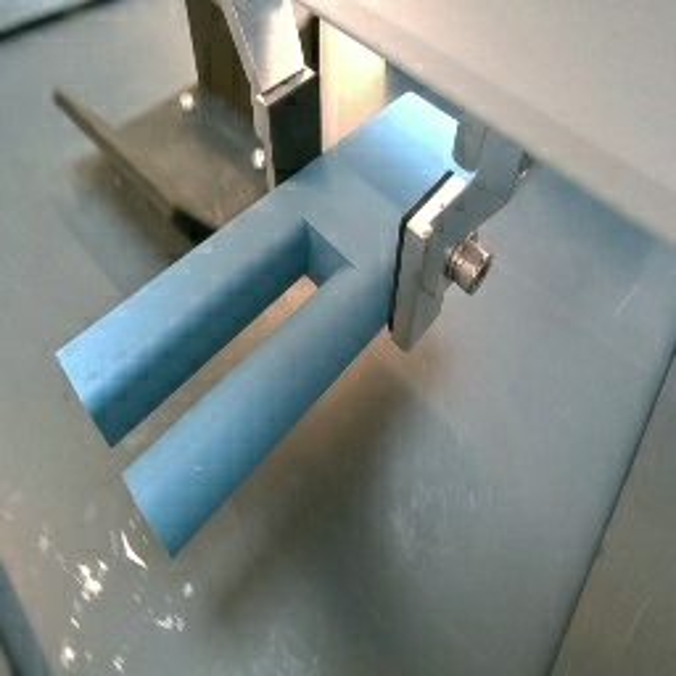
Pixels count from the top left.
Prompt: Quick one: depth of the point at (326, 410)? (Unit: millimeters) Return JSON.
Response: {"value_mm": 188}

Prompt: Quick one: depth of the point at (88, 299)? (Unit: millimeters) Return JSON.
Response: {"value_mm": 215}

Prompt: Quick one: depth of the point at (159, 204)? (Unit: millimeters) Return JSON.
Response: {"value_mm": 199}

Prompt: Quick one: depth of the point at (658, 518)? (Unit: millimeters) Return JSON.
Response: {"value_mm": 149}

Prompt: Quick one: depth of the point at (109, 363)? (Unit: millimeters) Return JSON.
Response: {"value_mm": 111}

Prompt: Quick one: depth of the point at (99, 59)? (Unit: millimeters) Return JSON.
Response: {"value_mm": 340}

